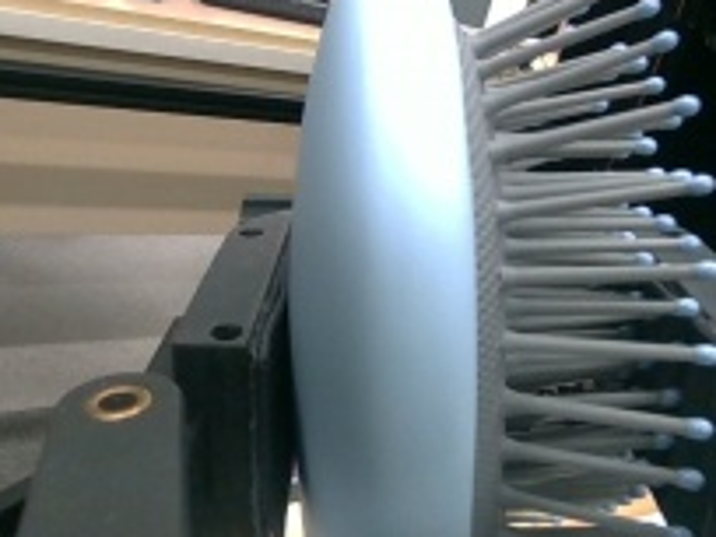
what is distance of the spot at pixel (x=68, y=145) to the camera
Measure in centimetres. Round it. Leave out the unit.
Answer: 130
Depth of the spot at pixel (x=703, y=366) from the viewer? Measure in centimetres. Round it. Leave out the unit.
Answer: 8
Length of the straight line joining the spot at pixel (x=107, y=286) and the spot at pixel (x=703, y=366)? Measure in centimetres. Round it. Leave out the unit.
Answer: 190
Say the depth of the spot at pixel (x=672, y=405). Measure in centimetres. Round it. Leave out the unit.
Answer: 8
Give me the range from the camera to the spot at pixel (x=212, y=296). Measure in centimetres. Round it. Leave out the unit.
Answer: 9
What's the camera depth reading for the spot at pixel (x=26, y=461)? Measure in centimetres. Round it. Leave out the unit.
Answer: 133
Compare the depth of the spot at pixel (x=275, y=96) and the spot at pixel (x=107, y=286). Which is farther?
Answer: spot at pixel (x=107, y=286)
